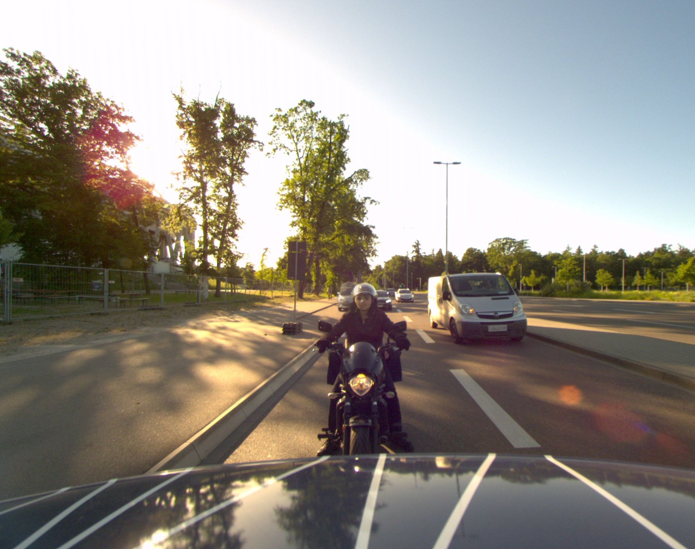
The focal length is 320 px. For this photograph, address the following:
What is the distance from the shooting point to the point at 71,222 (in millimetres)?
27823

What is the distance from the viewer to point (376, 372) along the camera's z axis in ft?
8.86

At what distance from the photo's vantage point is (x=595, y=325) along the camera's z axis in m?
11.8

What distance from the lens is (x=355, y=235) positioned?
50.4 m

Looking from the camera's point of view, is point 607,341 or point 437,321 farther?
point 437,321

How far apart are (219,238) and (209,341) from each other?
22.5m

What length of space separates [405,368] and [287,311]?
18.6 metres

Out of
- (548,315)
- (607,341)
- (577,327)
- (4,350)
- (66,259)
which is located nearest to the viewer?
(607,341)

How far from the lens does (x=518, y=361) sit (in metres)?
6.52

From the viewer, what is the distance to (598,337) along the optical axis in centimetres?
830

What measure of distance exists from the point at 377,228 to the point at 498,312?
1604 inches

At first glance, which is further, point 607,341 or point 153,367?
point 607,341

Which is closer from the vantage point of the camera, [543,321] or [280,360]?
[280,360]

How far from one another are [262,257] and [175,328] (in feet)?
149

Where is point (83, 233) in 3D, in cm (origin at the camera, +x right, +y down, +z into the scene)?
(-1950, -299, 2701)

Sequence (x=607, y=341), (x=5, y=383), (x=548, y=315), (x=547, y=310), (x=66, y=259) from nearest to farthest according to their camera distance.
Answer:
(x=5, y=383), (x=607, y=341), (x=548, y=315), (x=547, y=310), (x=66, y=259)

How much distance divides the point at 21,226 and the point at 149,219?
37.2ft

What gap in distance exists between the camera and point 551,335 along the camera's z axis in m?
8.85

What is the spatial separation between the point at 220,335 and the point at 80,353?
3.46 metres

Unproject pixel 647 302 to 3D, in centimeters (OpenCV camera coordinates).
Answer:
(2491, 225, 2383)

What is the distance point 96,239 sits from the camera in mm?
31328

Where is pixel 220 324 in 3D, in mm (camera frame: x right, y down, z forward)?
(-5024, 2054, 13697)

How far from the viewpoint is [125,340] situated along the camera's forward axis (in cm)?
985
